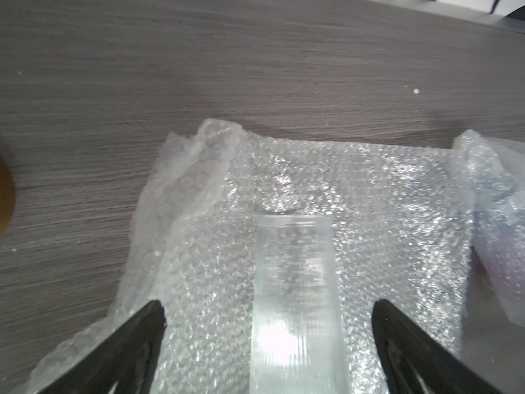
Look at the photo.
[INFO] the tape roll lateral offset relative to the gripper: 180 mm to the left
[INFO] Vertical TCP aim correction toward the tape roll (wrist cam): Up
